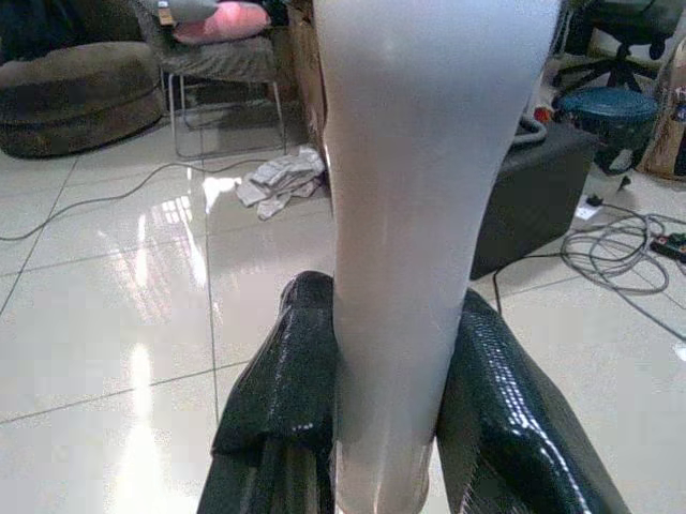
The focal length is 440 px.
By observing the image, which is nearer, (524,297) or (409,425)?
(409,425)

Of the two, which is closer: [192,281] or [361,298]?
[361,298]

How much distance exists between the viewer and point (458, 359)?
70 millimetres

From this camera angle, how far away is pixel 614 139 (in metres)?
1.209

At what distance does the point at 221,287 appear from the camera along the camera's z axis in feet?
3.673

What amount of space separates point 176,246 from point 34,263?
1.300 ft

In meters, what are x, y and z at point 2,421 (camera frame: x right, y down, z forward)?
(-0.672, 0.320, 0.844)

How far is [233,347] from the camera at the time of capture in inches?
37.82

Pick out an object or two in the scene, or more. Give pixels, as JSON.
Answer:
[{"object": "broom", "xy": [413, 215]}]

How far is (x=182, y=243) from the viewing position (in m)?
1.279

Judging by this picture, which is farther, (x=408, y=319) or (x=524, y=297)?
(x=524, y=297)

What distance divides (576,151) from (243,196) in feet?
3.243

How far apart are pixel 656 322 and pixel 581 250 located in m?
0.270

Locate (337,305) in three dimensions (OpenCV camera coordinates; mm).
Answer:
(-2, 8, 67)

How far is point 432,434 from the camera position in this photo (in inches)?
3.27

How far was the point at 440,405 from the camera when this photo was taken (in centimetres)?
7.8

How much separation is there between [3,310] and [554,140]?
1419 millimetres

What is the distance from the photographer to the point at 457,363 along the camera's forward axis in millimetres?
70
